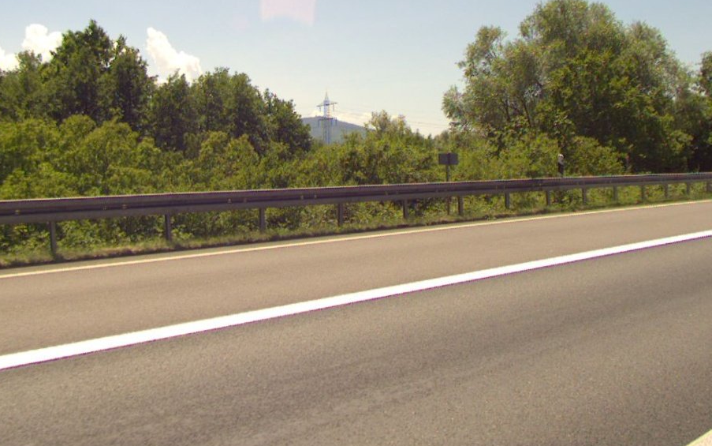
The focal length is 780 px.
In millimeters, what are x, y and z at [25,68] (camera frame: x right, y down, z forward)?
(-28262, -12577, 63174)

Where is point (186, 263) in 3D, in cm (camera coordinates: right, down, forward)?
(-218, 50, 992)

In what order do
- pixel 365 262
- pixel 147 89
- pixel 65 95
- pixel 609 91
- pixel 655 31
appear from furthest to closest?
pixel 147 89
pixel 65 95
pixel 655 31
pixel 609 91
pixel 365 262

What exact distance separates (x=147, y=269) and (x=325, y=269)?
7.13ft

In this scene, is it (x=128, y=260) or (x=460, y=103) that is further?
(x=460, y=103)

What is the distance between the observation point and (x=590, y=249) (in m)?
12.3

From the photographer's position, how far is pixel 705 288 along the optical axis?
8.82 m

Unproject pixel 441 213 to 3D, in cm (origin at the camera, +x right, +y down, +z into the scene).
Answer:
(181, -21, 1742)

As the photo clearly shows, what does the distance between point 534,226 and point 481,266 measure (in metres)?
5.43

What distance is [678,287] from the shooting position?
8.84 metres

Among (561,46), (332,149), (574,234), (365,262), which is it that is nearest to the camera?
(365,262)

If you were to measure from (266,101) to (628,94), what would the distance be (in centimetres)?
4250

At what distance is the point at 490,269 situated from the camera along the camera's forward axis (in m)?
10.3

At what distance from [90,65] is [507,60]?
37216mm

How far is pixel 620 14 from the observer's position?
4915 centimetres

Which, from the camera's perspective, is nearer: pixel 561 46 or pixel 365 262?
pixel 365 262

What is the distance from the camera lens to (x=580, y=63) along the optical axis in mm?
41456

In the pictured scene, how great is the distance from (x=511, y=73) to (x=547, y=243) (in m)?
37.9

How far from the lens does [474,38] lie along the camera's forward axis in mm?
52663

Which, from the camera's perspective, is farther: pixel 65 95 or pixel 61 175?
pixel 65 95

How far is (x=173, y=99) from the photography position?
216 ft

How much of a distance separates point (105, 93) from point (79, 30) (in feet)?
50.3

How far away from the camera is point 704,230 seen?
14.9 metres
